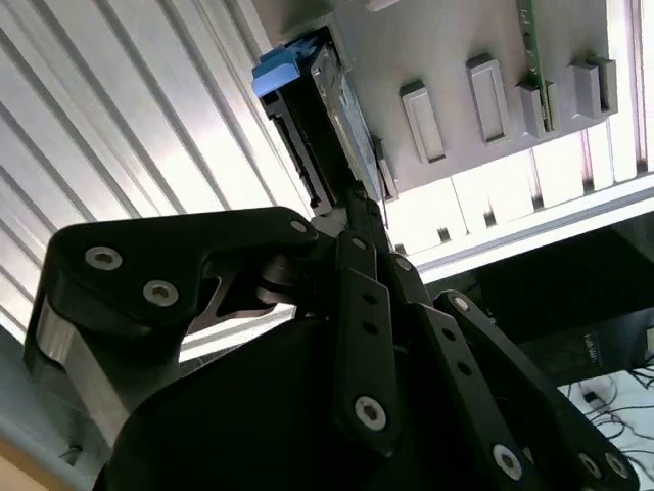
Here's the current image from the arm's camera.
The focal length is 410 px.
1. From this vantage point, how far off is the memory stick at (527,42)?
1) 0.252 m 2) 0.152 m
1)
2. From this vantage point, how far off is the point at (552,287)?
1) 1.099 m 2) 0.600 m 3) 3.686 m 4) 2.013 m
1)
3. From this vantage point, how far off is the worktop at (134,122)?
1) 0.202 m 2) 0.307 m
2)
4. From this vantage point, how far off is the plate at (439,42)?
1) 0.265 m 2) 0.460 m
1)
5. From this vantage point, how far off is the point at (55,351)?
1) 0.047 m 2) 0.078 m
2)
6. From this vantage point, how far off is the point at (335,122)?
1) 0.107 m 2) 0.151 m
2)
